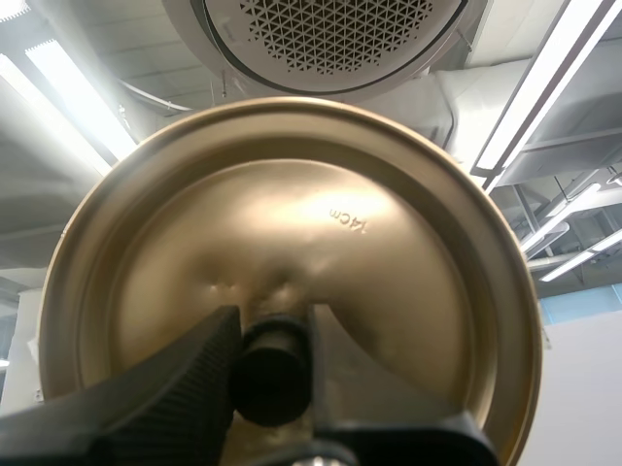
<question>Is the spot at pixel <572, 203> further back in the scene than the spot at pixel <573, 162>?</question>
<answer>yep</answer>
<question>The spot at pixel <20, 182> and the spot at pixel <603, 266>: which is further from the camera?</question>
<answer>spot at pixel <603, 266></answer>
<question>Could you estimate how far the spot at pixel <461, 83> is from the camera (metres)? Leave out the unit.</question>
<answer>2.03</answer>
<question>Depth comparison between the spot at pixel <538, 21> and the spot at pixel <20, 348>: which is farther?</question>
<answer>spot at pixel <20, 348></answer>
